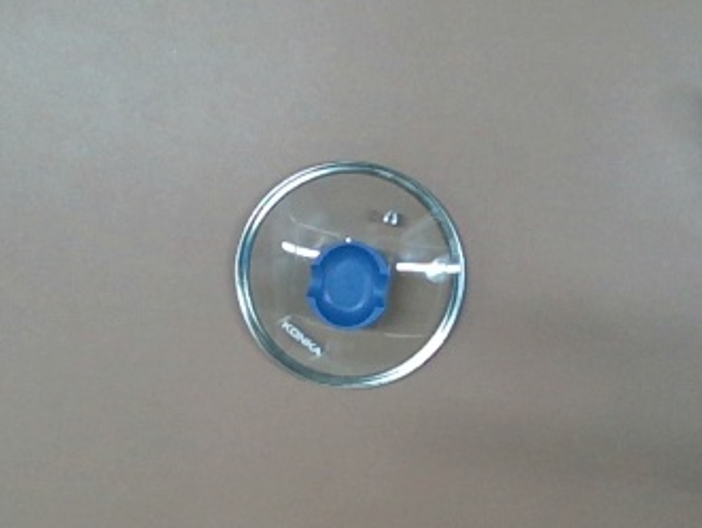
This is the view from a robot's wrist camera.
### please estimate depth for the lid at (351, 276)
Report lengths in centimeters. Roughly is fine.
57 cm.

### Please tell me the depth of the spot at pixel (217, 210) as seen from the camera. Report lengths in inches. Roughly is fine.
25 in.

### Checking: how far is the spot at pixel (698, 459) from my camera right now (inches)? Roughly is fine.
25 in.

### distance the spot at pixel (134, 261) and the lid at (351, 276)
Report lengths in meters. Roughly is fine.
0.18 m.

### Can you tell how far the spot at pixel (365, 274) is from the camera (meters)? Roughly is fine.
0.57 m.

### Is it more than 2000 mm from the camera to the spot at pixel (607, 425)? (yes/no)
No.

